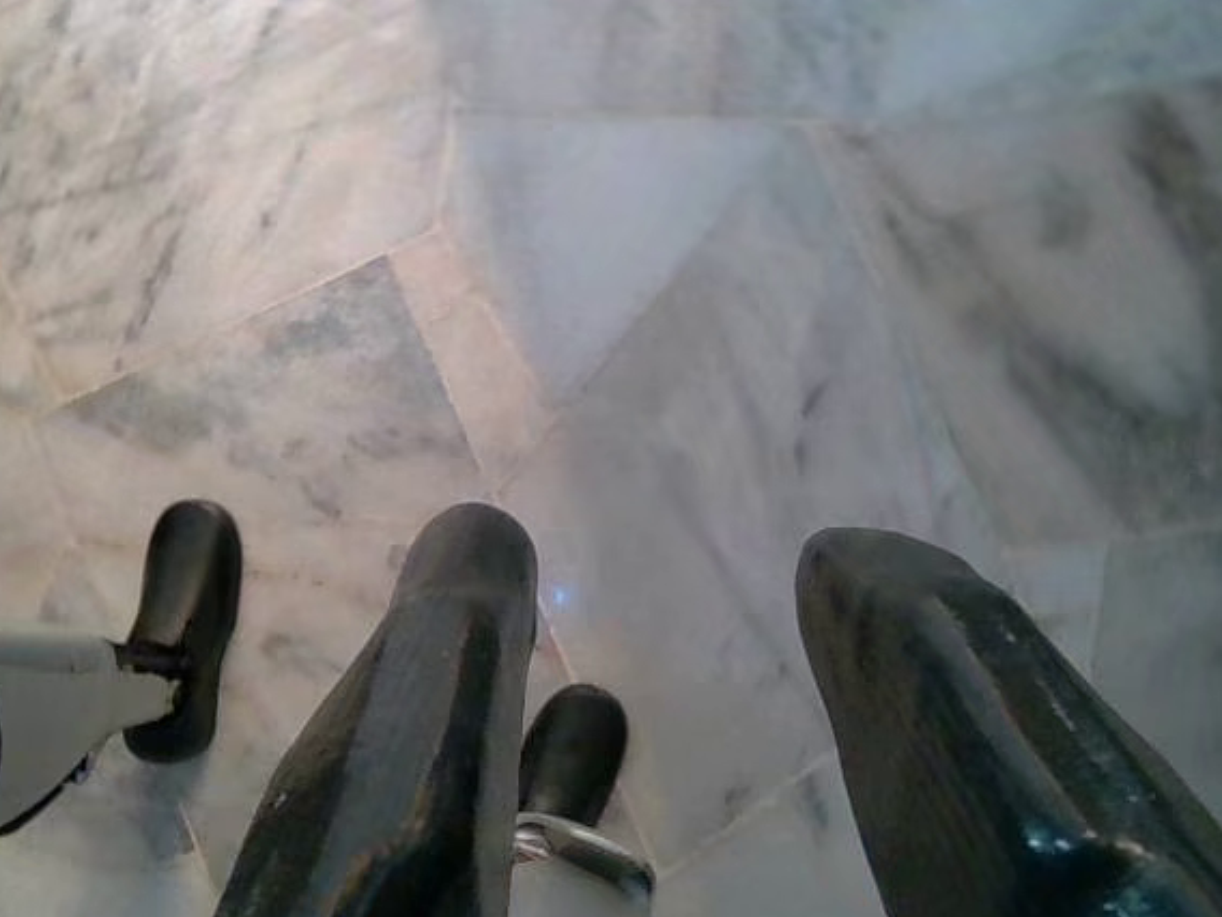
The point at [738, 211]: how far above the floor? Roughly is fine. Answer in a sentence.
The point at [738, 211] is 0 cm above the floor.

